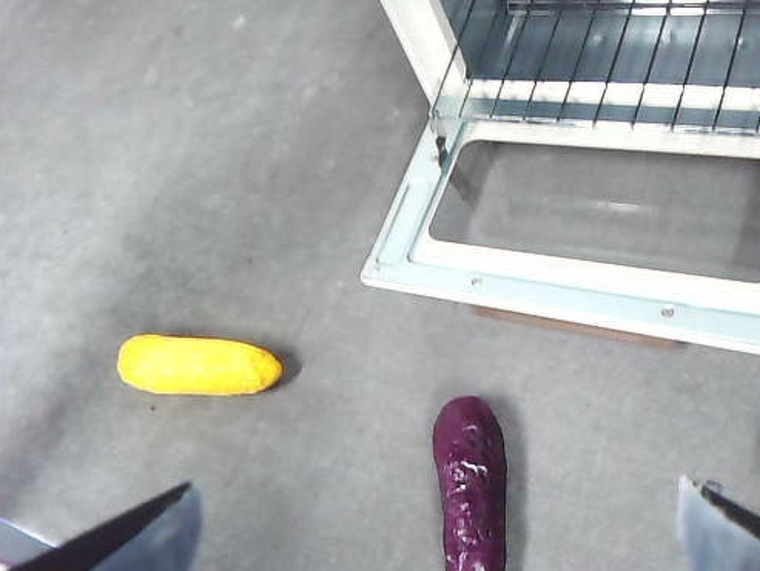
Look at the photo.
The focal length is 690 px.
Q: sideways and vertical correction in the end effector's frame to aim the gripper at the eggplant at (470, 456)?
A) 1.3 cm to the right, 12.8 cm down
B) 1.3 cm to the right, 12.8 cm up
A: A
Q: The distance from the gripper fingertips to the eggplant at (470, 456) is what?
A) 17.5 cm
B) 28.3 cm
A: B
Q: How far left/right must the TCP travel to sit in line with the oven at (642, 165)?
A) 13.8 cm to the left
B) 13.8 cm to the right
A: B
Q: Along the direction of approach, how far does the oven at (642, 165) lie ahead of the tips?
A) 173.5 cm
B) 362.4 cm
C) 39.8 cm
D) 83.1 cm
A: C
